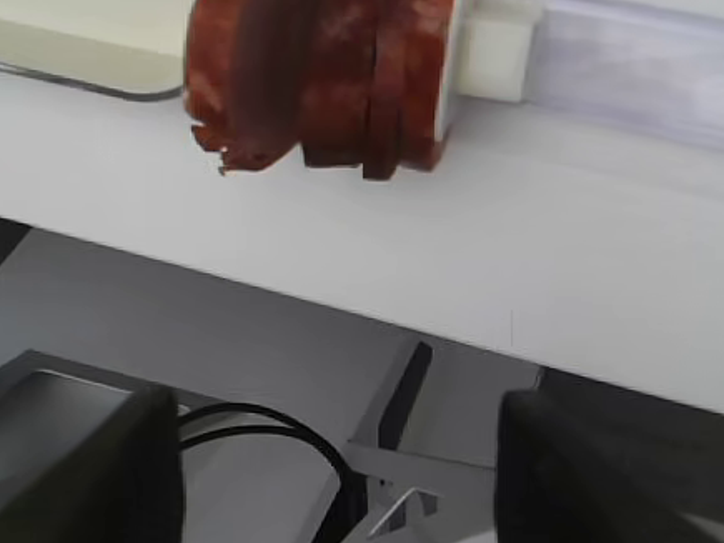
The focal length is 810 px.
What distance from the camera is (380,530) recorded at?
36.8cm

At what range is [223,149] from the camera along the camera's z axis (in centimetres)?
20.4

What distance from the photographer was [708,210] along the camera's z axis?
24.0 centimetres

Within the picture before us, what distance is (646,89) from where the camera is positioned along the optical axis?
0.231 meters

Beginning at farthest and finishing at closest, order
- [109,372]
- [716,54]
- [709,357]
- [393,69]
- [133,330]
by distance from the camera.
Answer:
[133,330], [109,372], [709,357], [716,54], [393,69]

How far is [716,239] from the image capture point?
242mm

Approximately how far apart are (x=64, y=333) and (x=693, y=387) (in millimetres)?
429

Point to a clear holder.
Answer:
[669,64]

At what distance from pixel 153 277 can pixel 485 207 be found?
0.416m

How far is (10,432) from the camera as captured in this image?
1.569 ft

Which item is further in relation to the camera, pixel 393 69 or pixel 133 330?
pixel 133 330

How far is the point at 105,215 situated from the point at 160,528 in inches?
7.67

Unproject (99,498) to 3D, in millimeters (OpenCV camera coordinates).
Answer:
(-28, 24, 87)

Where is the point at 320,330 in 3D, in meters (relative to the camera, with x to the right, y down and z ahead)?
(-0.030, 0.042, 0.586)

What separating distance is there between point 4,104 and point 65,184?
0.034m

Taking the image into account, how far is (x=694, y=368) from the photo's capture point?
10.16 inches

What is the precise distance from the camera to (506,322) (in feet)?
0.872

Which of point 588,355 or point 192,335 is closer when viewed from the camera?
point 588,355
